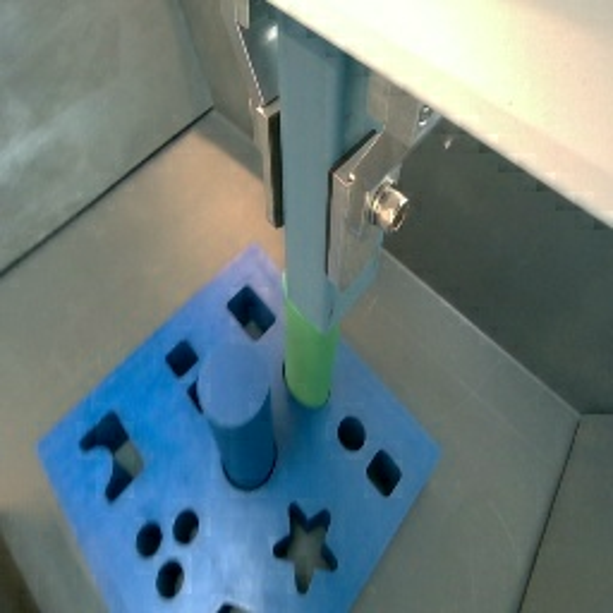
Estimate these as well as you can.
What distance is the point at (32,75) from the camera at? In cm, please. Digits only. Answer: 42.6
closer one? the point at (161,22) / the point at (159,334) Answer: point at (159,334)
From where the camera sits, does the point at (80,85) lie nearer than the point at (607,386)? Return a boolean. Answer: false
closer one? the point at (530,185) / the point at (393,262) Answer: point at (530,185)
